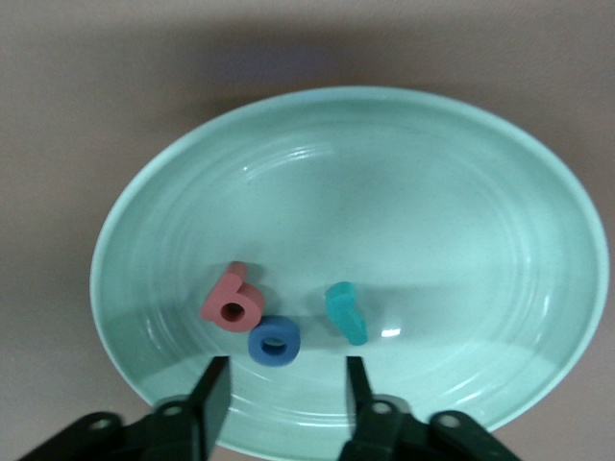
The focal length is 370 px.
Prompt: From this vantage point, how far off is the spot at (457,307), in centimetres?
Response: 16.7 centimeters

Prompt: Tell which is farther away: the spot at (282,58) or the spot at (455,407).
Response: the spot at (455,407)

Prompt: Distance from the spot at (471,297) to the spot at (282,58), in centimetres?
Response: 12.4 centimeters

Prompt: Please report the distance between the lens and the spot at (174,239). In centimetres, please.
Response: 14.6 centimeters

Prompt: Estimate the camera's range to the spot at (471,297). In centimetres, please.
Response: 16.3 centimeters

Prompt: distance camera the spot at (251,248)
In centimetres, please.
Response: 15.1 centimeters

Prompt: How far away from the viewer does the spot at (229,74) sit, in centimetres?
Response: 12.2 centimeters

